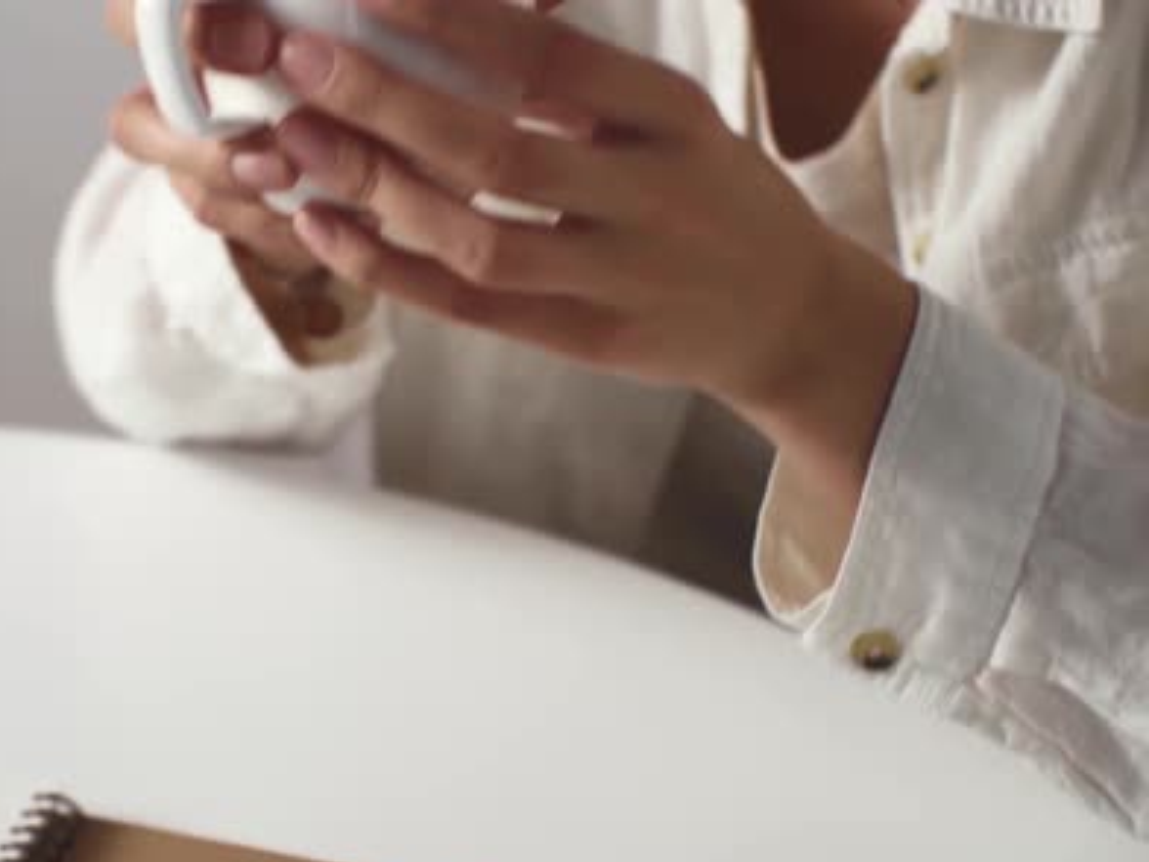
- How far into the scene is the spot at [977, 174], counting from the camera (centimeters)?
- 80.6 cm.
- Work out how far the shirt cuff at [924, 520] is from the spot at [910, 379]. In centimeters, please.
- 3.7 cm.
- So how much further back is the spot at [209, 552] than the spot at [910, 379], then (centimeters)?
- 11.3 cm.
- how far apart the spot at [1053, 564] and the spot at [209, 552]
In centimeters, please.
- 24.0 cm.
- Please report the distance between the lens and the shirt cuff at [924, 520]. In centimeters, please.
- 70.1 cm.
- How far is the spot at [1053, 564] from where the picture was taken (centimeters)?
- 70.5 cm.
